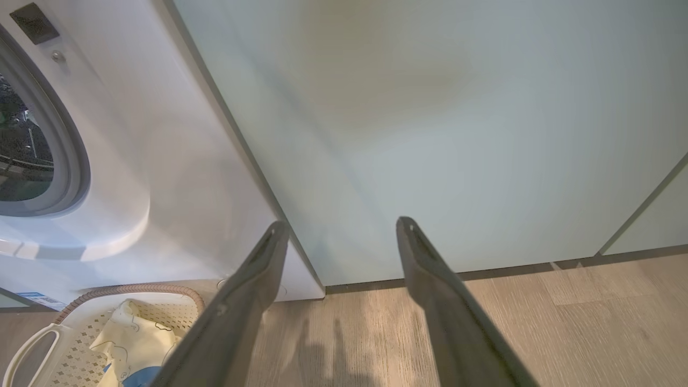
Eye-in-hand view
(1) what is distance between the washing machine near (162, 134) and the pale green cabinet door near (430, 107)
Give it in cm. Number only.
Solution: 21.8
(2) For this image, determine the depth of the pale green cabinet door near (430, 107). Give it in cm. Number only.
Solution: 20.2
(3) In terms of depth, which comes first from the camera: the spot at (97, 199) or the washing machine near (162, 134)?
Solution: washing machine near (162, 134)
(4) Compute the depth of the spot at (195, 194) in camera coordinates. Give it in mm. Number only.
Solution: 266
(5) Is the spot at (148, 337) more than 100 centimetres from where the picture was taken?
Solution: no
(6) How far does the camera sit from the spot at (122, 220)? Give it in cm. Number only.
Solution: 32.4
